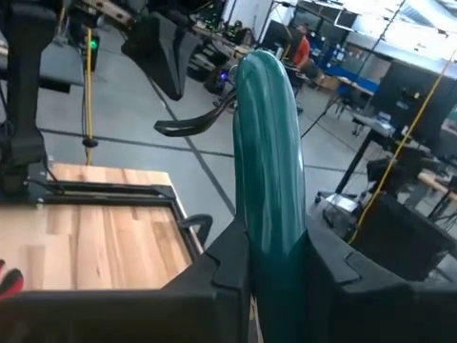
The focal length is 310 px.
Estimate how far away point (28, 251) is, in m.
0.58
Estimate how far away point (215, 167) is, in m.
3.17
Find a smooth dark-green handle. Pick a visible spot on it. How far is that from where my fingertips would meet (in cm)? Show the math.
Where the fingertips would meet: at (270, 226), depth ≈ 10.9 cm
Smooth dark-green handle: at (267, 142), depth ≈ 8.8 cm
Ahead = object depth - fingertip depth = 8.8 - 10.9 = -2.1 cm
Right of the fingertips ≈ -0.3 cm
Down from the fingertips ≈ -2.7 cm
Distance = √(ahead² + right² + down²) = √((-2.1)² + (-0.3)² + (-2.7)²) = 3.4 cm
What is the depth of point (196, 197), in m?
2.58
